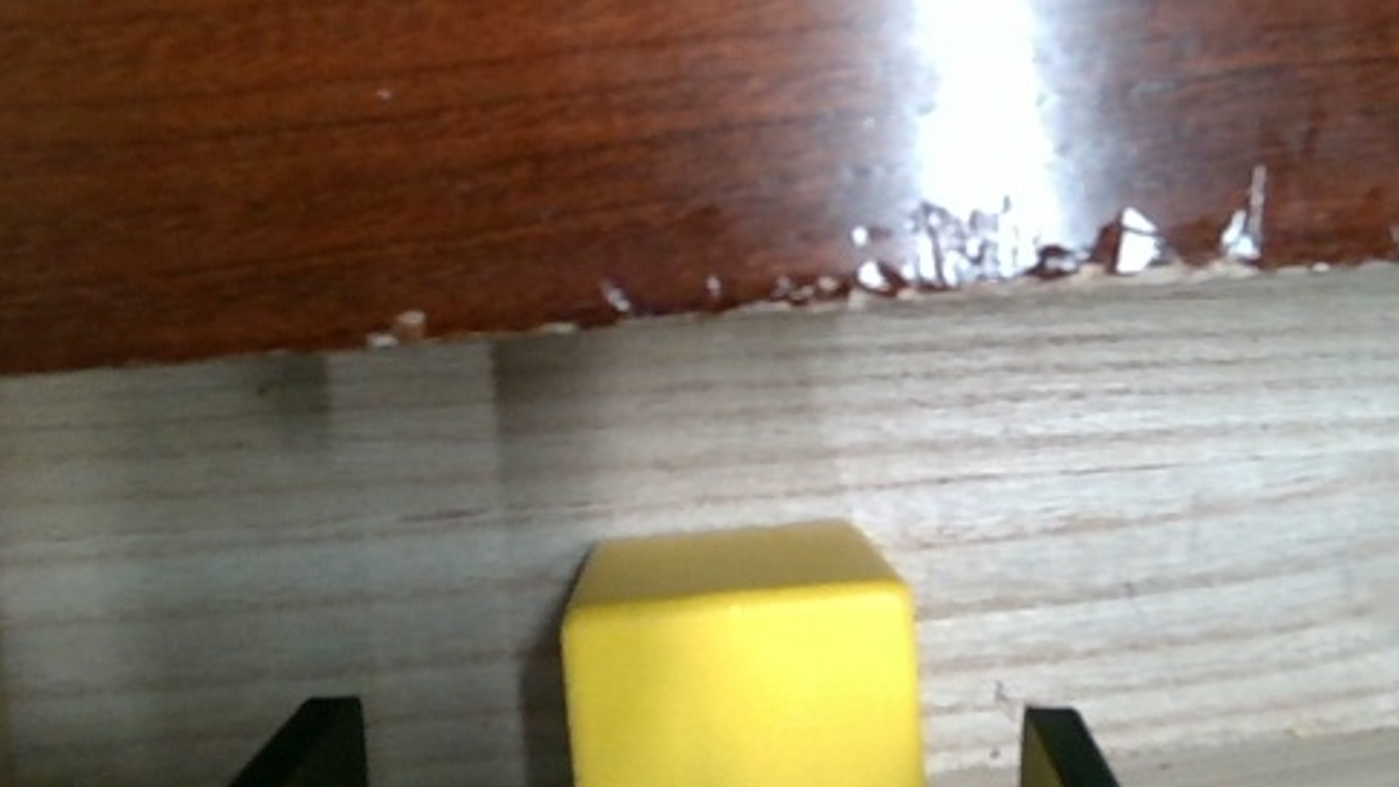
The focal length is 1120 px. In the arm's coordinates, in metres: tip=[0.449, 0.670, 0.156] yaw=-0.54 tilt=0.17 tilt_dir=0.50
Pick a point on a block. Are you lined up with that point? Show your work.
Block: pixel (742, 667)
Spot straight below the gripper: (703, 733)
Gap right in the image ≈ 0.004 m
Gap up in the image ≈ 0.012 m
Image right, in the arm's axes = (cos(yaw), sin(yaw)) = (cos(-0.54), sin(-0.54)) = (0.858, -0.514)
Image up, in the arm's axes = (-sin(yaw), cos(yaw)) = (0.514, 0.858)
Move = gap right · image right + gap up · image up = 0.004 · (0.858, -0.514) + 0.012 · (0.514, 0.858) = (0.010, 0.008) m
Goal = tip + move = (0.449, 0.670) + (0.010, 0.008) = (0.459, 0.678) m
Distance to move = √(0.010² + 0.008²) = 0.013 m
Lined up (within 0.02 m)? 0.013 < 0.02, so yes
